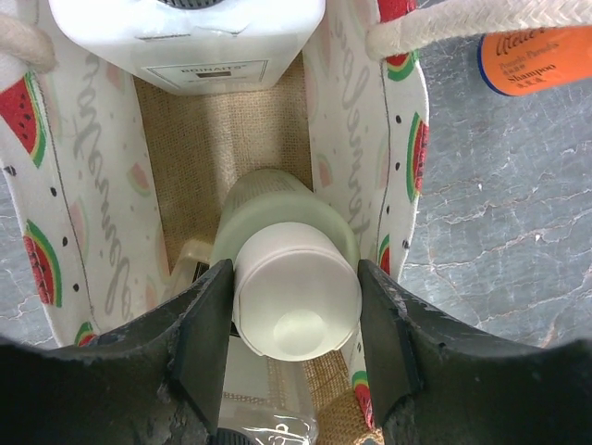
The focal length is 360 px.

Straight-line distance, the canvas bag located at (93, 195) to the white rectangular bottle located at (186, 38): 10 centimetres.
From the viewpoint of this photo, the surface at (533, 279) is 33 centimetres away.
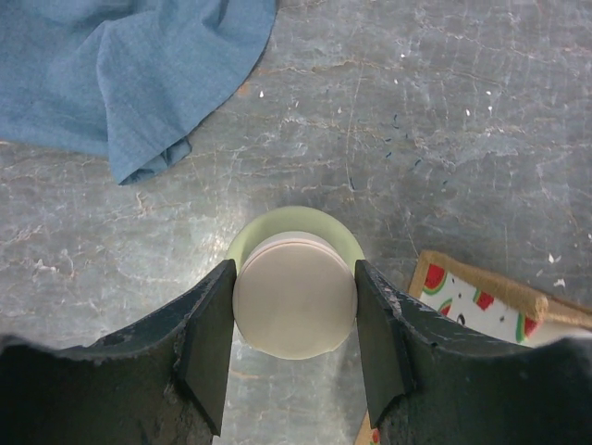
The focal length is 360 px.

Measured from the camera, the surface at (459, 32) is 33 centimetres away.
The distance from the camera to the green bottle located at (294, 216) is 16 centimetres.
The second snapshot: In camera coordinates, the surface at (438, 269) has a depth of 31 centimetres.
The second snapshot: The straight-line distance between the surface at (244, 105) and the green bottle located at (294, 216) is 20 centimetres.
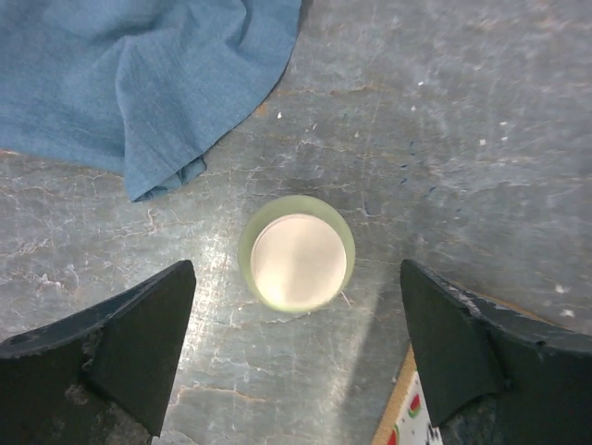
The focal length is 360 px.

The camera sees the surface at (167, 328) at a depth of 12 centimetres.
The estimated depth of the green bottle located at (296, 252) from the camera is 20 centimetres.
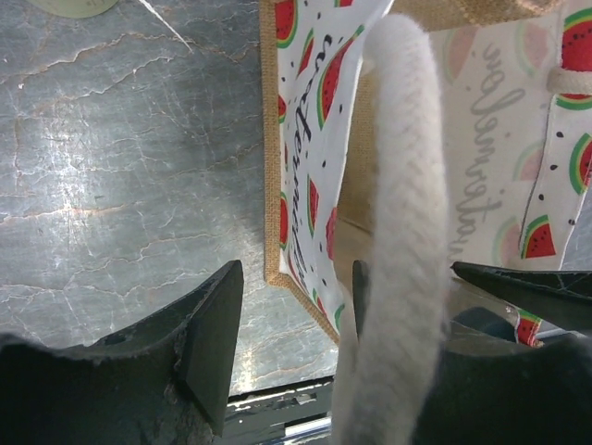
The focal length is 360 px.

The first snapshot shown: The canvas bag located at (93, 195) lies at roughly 17 centimetres from the camera.
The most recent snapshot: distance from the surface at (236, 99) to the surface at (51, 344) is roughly 22 centimetres
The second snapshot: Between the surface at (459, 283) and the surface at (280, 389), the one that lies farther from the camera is the surface at (280, 389).
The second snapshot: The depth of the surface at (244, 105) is 33 centimetres.
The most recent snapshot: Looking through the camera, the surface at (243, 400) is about 34 centimetres away.
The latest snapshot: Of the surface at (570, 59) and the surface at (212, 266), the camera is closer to the surface at (570, 59).
